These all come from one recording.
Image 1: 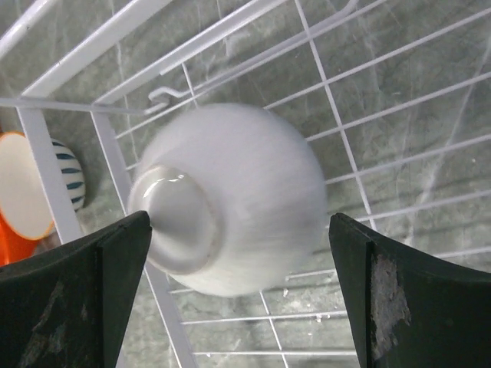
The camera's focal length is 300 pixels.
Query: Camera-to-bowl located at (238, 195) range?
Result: ~136 mm
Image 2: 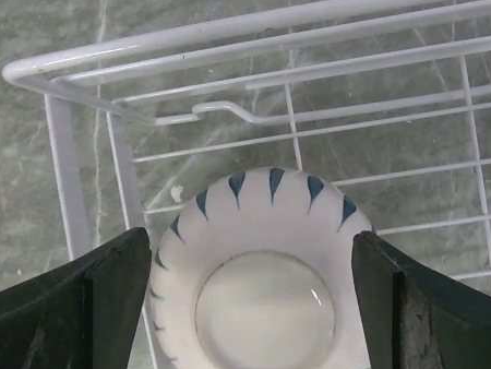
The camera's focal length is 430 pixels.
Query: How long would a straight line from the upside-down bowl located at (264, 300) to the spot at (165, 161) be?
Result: ~132 mm
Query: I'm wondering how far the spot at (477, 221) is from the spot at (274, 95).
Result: ~139 mm
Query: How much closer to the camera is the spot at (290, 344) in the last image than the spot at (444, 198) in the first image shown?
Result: 31 mm
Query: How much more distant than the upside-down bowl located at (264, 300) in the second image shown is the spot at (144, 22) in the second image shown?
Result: ~103 mm
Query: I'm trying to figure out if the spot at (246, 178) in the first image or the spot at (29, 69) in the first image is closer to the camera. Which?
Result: the spot at (246, 178) in the first image
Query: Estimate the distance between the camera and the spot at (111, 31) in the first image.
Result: ~151 mm
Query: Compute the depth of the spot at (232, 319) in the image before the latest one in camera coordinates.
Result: ~278 mm
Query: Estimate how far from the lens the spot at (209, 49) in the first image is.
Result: ~246 mm
